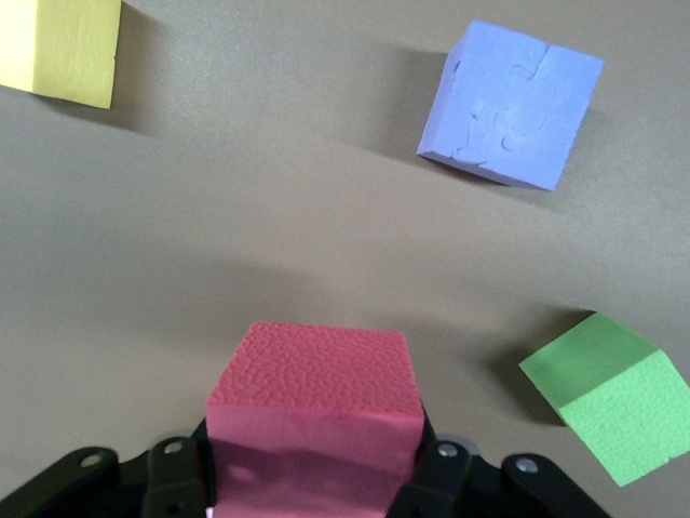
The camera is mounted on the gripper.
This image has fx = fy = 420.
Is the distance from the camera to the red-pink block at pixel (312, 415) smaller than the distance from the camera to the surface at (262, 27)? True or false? True.
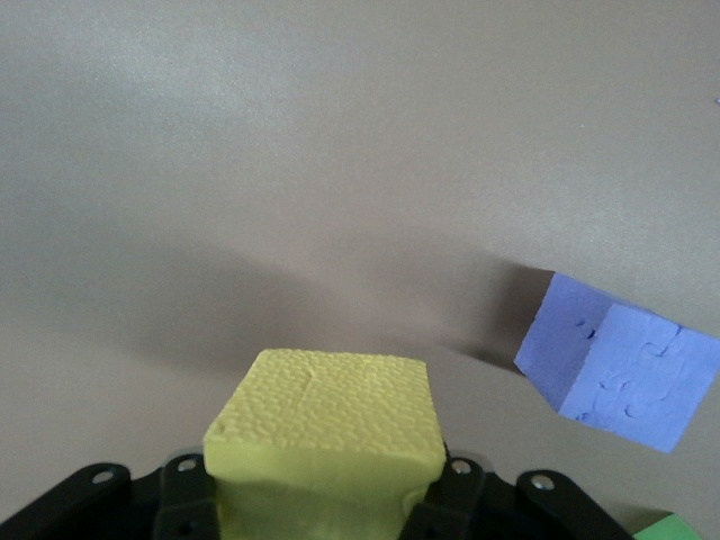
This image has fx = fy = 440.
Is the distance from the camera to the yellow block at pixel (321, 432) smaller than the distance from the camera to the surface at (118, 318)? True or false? True.
